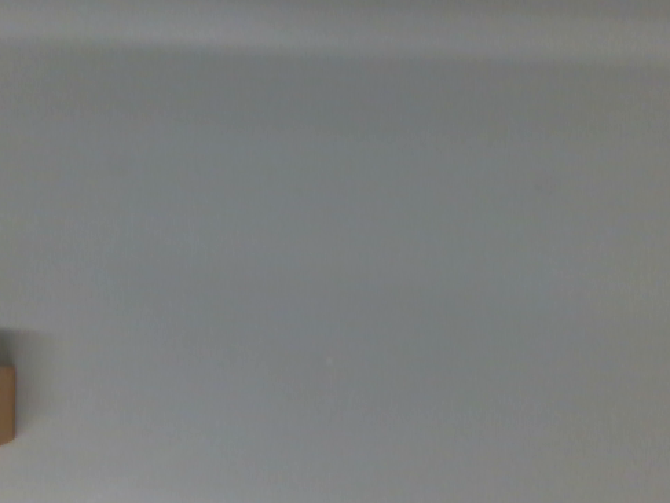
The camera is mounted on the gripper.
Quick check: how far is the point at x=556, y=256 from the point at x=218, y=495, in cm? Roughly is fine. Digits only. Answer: 23
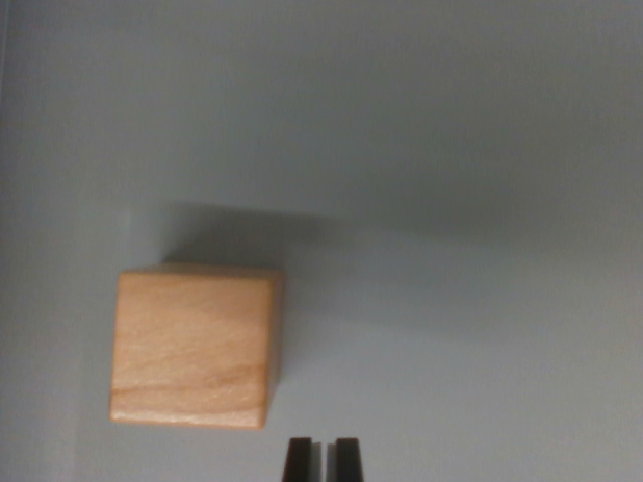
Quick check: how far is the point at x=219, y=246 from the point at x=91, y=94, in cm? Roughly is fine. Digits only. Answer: 7
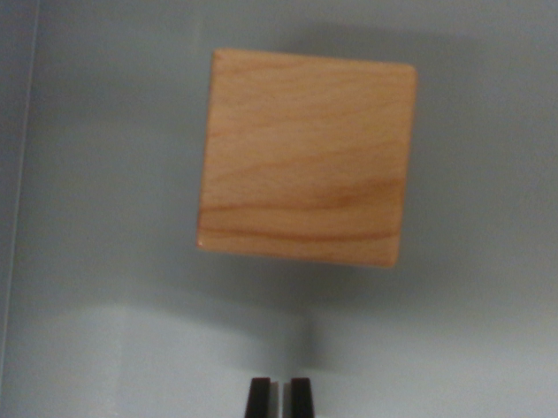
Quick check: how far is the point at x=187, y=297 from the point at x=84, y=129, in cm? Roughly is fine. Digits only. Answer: 6
